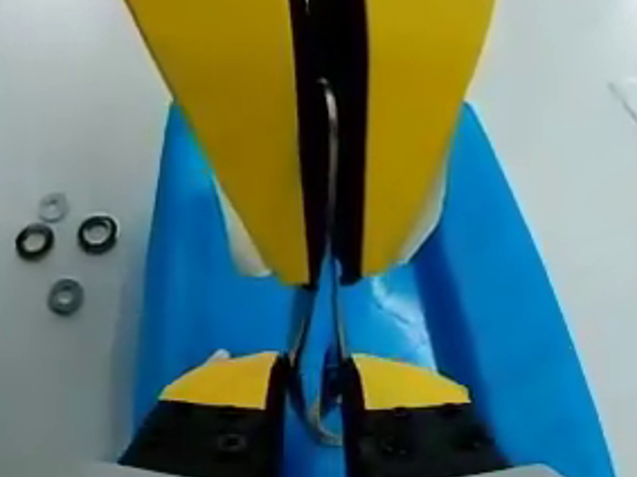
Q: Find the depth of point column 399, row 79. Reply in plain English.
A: 0.057 m.
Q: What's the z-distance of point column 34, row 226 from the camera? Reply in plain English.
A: Approximately 0.187 m.
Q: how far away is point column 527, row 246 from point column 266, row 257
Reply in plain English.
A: I get 0.112 m.
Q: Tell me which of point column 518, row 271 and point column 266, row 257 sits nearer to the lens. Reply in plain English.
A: It looks like point column 266, row 257 is nearer.
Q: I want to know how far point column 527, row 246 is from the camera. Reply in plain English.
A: Roughly 0.145 m.
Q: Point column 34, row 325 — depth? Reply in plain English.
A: Looks like 0.163 m.
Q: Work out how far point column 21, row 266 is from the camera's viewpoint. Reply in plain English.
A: Looks like 0.176 m.
